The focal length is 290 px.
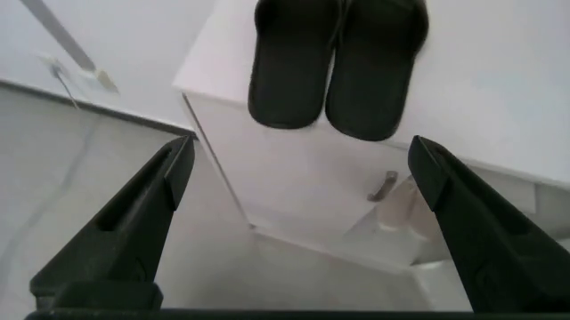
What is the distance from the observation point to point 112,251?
69mm

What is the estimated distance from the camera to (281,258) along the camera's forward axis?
3.417 feet

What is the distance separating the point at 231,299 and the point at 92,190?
2.240 feet

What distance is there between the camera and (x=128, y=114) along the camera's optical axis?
114.5 centimetres

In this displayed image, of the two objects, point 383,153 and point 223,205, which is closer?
point 383,153

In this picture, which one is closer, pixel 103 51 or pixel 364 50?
pixel 364 50

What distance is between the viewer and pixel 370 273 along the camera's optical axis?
102.6 centimetres

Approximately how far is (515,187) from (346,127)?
0.20 m

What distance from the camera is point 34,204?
3.637 ft

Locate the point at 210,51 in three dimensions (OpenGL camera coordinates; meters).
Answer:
(-0.081, 0.121, -0.327)

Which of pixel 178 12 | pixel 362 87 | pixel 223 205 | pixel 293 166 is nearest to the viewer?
pixel 362 87

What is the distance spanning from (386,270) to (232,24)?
0.98m

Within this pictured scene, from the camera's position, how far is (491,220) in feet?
0.26

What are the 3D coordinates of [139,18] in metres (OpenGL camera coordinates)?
(-0.334, 0.327, -0.672)

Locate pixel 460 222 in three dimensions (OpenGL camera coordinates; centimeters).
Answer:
(5.7, -2.1, -9.2)

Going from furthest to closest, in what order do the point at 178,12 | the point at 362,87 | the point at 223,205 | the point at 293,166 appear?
the point at 223,205
the point at 178,12
the point at 293,166
the point at 362,87

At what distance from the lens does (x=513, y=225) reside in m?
0.08

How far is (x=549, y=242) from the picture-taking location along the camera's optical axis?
0.239ft

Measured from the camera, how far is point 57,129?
1203mm

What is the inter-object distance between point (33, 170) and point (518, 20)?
1538 millimetres

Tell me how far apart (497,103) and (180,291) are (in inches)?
41.65

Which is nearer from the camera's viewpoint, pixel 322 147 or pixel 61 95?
pixel 322 147

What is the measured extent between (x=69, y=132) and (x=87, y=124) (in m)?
0.08
